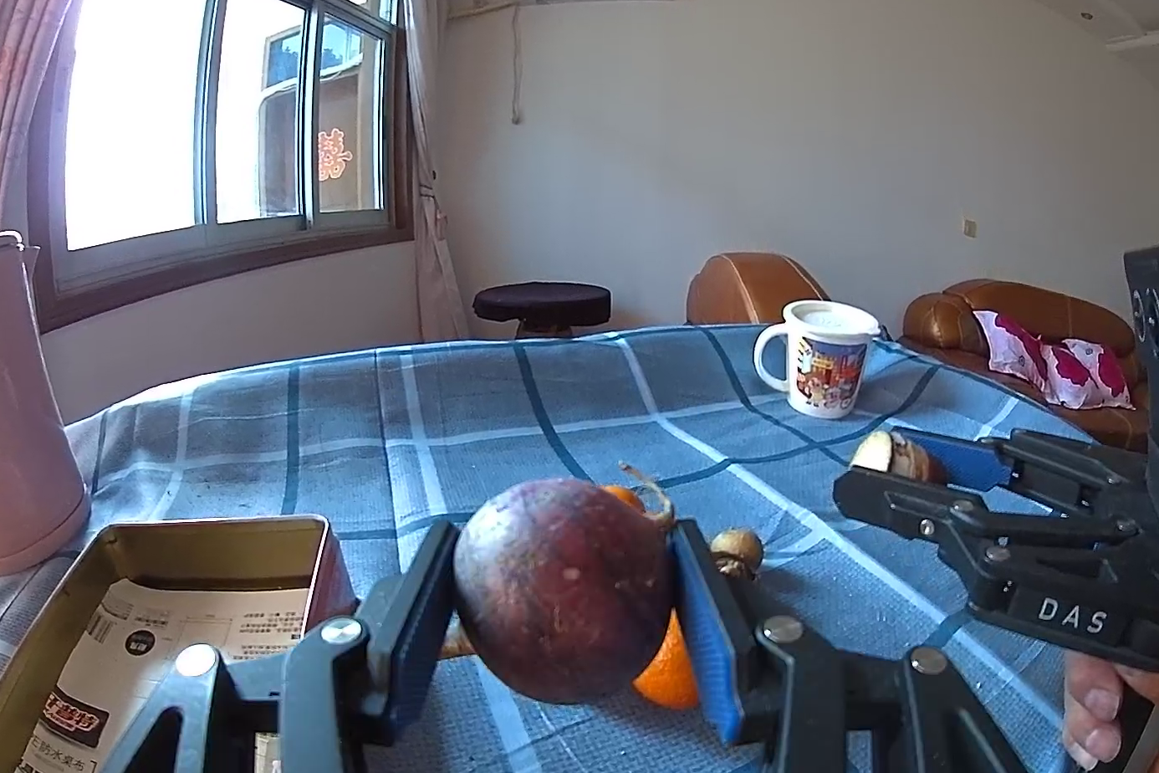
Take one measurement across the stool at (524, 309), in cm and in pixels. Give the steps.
True size ≈ 57.7 cm
Edge pixels: (474, 311), (610, 308)
Size in pixels = √((610 - 474)² + (311 - 308)²) = 136 px
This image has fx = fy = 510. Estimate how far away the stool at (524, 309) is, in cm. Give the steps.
Depth = focal length × true size / size in pixels = 510 × 57.7 / 136 = 216.4 cm
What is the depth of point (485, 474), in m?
0.36
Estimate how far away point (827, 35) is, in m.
1.86
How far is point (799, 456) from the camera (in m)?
0.38
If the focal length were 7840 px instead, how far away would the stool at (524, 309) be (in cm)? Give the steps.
Depth = focal length × true size / size in pixels = 7840 × 57.7 / 136 = 3326.2 cm
